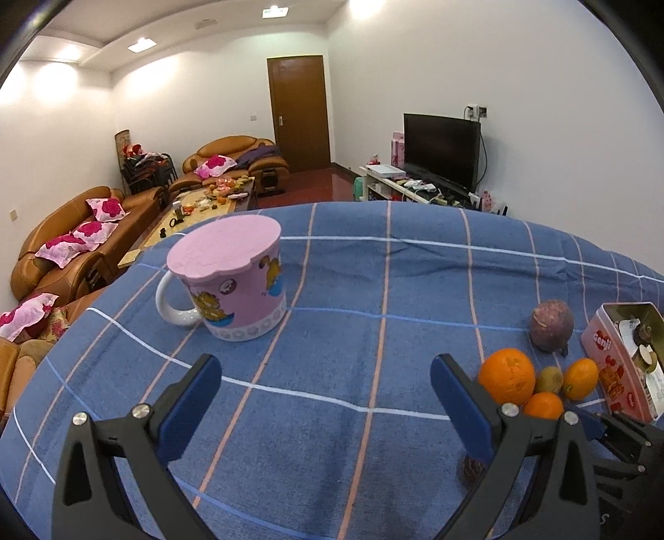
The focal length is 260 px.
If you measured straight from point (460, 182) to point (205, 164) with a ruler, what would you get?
294 cm
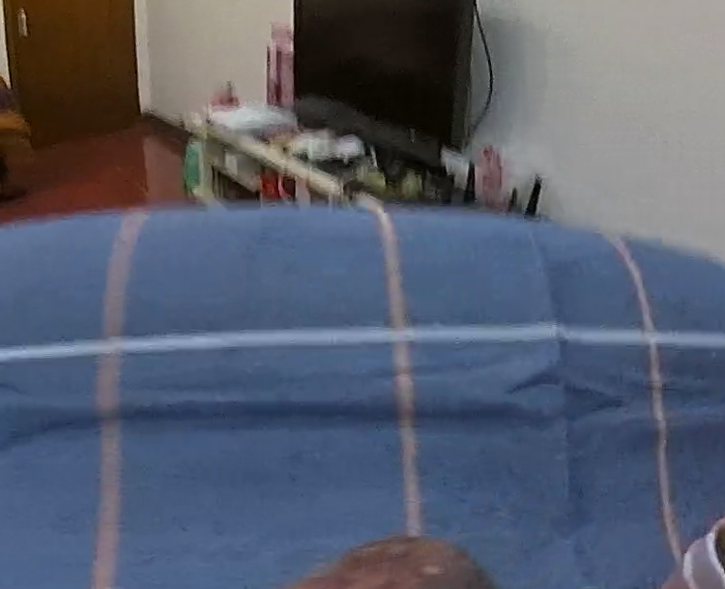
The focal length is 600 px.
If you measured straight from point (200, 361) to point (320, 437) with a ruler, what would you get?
4 cm
